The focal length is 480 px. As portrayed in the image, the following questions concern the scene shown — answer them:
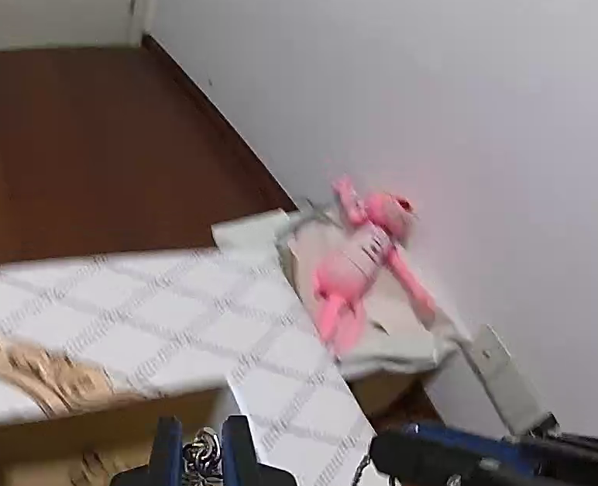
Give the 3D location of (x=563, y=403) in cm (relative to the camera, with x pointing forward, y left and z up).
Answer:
(68.6, -46.3, -24.5)

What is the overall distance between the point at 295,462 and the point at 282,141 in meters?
1.064

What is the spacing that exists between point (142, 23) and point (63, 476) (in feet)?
7.340

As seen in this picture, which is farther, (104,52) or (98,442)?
(104,52)

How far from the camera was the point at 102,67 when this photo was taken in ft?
5.997

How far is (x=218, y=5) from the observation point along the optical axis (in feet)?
4.955

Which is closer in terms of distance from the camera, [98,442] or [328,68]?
[98,442]

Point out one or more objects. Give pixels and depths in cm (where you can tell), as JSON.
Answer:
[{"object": "open white cardboard box", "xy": [40, 449], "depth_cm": 25.7}, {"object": "pink plush toy", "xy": [358, 267], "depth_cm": 89.8}, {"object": "chunky silver chain", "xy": [201, 467]}]

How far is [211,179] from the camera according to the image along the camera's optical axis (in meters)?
1.412

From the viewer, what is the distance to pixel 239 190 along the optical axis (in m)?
1.422

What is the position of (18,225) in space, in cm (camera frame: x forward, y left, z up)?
(100.7, 66.8, 5.9)

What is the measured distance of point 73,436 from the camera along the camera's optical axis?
0.865 ft

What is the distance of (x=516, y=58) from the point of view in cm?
71.2

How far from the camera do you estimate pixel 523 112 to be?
0.721m

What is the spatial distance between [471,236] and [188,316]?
1.960 ft

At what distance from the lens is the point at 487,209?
31.68 inches

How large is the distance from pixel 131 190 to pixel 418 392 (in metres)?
0.899

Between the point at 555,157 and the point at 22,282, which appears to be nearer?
the point at 22,282
